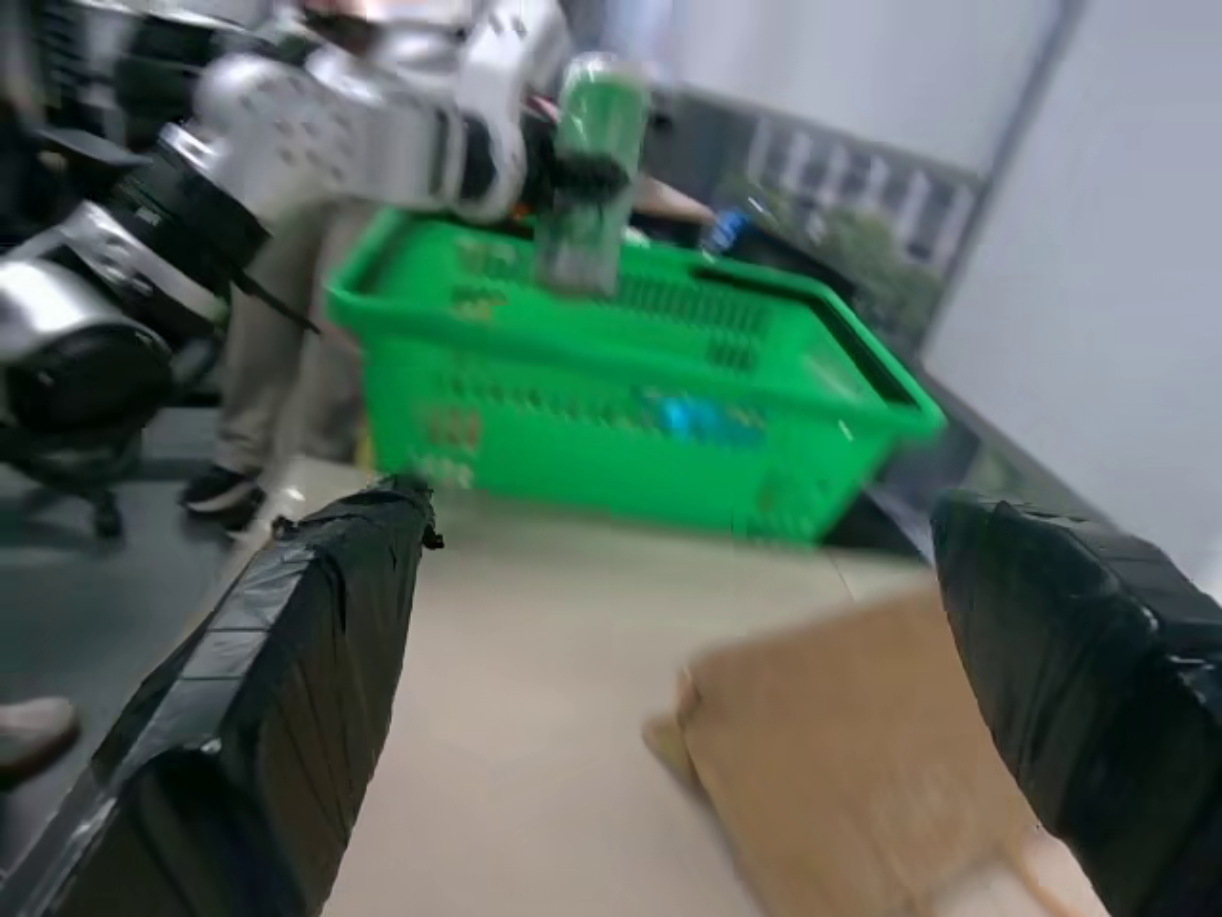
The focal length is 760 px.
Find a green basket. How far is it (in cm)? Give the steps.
Location: (575, 381)
Edges: (356, 333), (936, 430)
Apparent size = √((936 - 356)² + (430 - 333)²) = 588 px
True size ≈ 37.0 cm
Depth = focal length × true size / apparent size = 760 × 37.0 / 588 = 47.8 cm
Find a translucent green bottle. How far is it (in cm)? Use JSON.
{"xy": [604, 96], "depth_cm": 42.0}
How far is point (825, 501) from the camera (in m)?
0.53
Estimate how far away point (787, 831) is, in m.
0.31
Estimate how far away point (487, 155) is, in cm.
39.8
